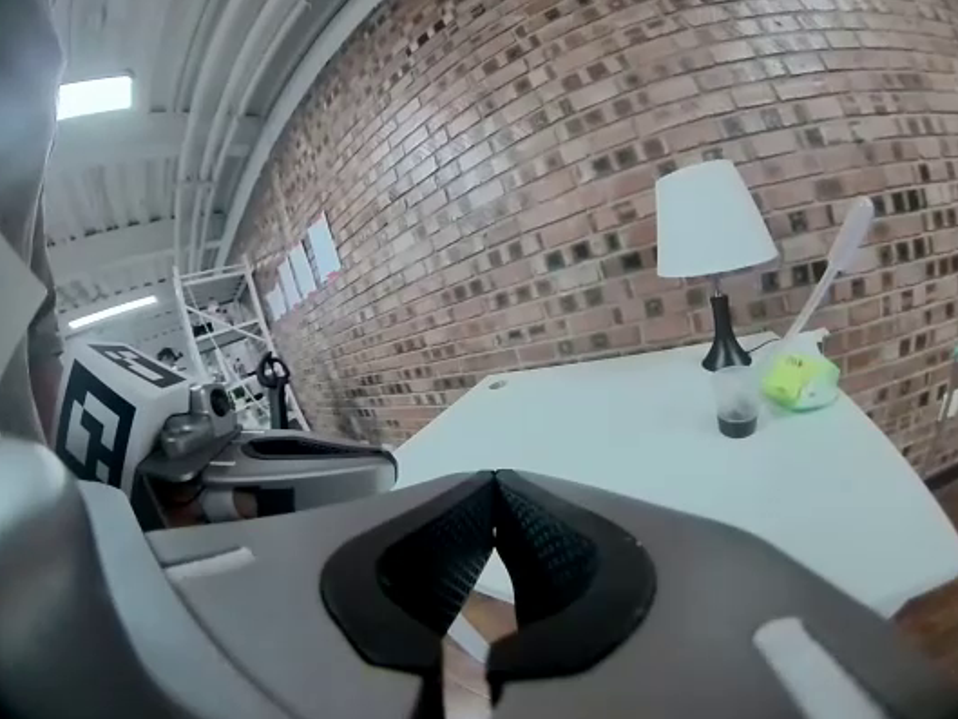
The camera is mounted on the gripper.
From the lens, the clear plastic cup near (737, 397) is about 254 mm away.
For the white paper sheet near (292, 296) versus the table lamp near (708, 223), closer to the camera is the table lamp.
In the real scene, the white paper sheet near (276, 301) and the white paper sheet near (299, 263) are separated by 588 mm, point to point.
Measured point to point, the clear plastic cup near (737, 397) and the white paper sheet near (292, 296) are 2009 mm apart.
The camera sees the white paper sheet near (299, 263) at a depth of 1333 mm.
